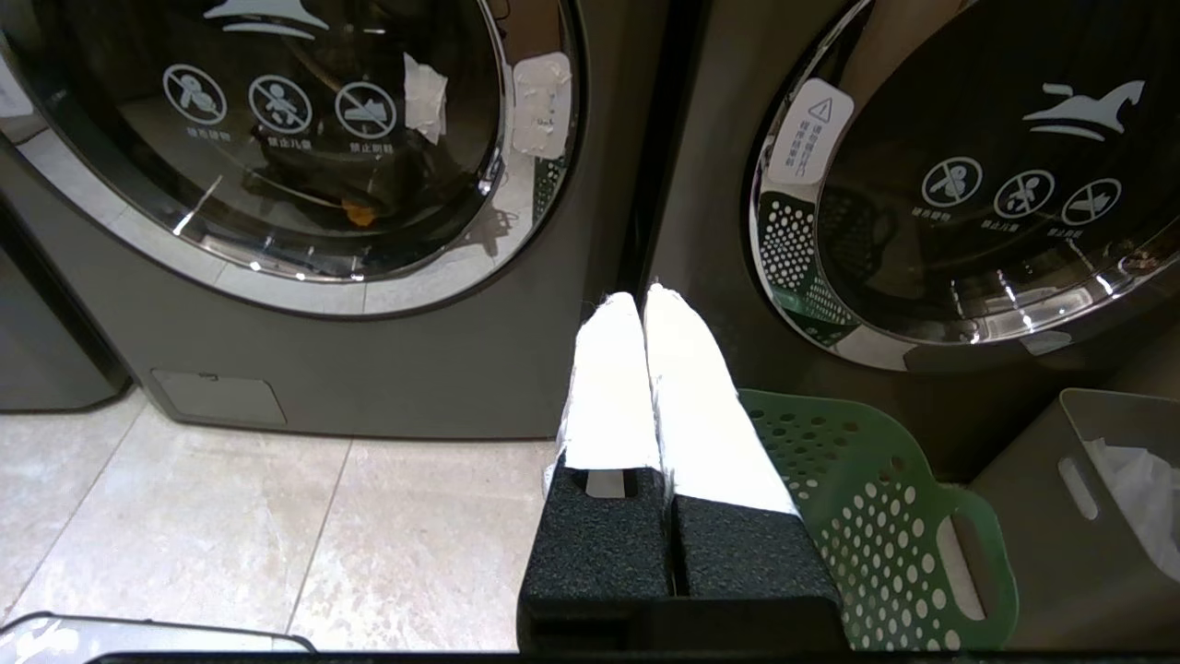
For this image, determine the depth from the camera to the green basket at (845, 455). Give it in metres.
I'd estimate 0.74 metres.
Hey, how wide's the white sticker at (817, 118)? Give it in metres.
Maybe 0.05 metres.
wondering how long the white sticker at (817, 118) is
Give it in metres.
Around 0.09 metres, longest side.
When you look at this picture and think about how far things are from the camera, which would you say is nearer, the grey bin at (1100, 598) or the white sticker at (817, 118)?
The white sticker, it seems.
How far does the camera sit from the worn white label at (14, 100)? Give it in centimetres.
Looks like 52 centimetres.
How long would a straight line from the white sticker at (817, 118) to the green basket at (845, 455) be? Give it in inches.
Just about 17 inches.
